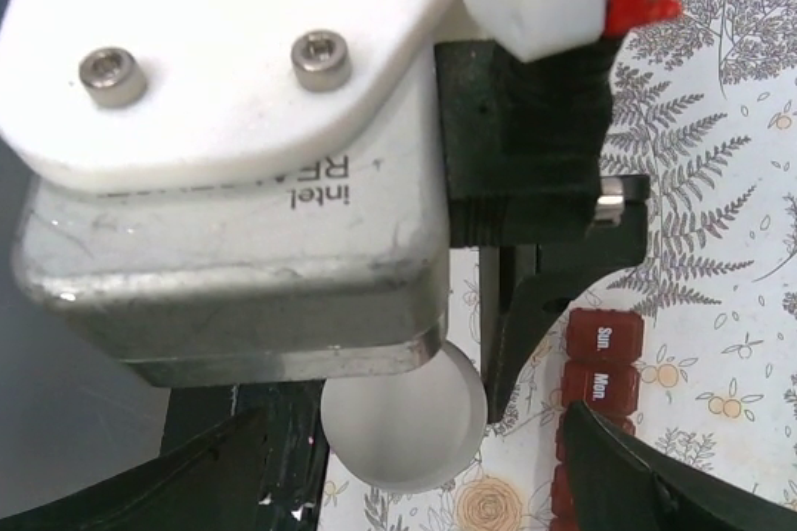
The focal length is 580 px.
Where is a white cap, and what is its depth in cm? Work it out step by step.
Position in the image: (407, 432)
Endpoints: (333, 449), (485, 401)
Size in pixels = sqrt((485 - 333)^2 + (449 - 401)^2) = 159 px
True size ≈ 4.2 cm
Distance from the camera = focal length * true size / size in pixels = 580 * 4.2 / 159 = 15.3 cm
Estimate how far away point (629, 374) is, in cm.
30.7
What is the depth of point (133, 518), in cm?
8.1
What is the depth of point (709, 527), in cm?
7.7
